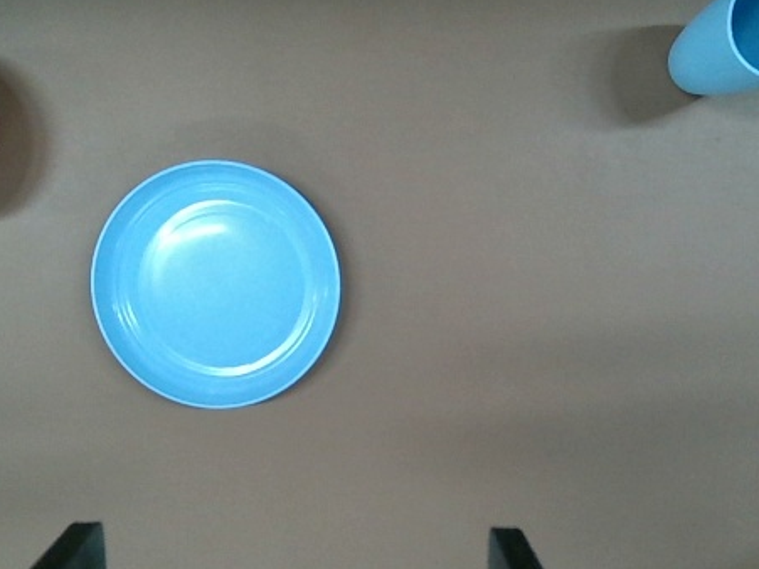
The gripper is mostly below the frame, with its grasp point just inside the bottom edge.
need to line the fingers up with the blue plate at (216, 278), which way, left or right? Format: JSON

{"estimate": "left"}

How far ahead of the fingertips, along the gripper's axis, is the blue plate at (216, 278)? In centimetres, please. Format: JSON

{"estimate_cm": 38.4}

